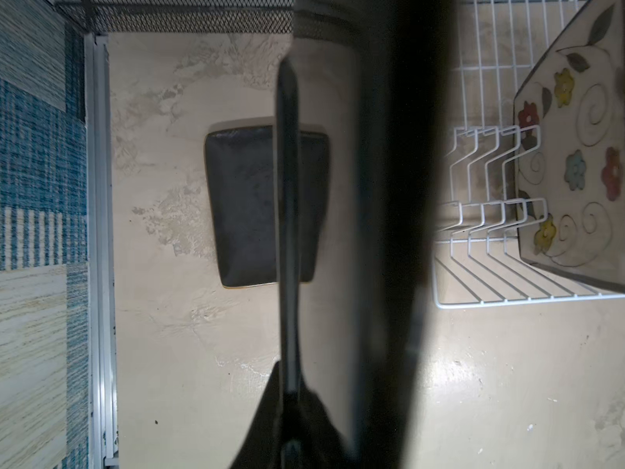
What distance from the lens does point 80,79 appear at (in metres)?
0.407

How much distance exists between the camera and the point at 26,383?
0.318 metres

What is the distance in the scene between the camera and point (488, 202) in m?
0.388

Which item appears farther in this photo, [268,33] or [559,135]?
[268,33]

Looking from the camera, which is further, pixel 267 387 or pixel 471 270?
pixel 471 270

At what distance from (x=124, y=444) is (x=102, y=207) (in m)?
0.321

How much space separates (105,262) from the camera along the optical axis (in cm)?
39.5

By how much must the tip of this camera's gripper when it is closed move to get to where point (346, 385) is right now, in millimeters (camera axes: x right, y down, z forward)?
(28, 56, 102)

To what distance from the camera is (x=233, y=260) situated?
35.4 cm

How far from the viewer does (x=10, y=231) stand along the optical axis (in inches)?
11.89

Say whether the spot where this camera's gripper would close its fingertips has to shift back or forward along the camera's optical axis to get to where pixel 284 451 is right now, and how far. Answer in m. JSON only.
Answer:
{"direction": "back", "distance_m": 0.027}

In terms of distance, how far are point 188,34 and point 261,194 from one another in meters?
0.251

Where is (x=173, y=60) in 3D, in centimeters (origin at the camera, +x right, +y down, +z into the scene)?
(-20.5, -23.9, 37.4)

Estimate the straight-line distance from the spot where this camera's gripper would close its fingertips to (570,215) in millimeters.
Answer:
299

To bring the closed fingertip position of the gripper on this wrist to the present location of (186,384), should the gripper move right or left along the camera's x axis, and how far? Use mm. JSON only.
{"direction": "left", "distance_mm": 175}

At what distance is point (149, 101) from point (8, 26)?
0.158m

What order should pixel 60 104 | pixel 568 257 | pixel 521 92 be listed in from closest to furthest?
pixel 568 257 → pixel 521 92 → pixel 60 104

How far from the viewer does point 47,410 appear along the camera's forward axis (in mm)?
345

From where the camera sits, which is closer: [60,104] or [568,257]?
[568,257]

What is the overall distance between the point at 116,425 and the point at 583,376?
2.220 ft

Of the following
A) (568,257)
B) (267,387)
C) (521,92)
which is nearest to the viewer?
(267,387)

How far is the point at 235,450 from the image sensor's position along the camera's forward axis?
1.228 feet

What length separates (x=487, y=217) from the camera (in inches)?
15.41

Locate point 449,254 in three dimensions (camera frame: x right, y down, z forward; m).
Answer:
(0.199, 0.027, 0.389)

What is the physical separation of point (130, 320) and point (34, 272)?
0.126 metres

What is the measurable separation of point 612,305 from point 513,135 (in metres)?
0.281

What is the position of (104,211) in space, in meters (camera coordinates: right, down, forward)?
(-0.324, -0.034, 0.399)
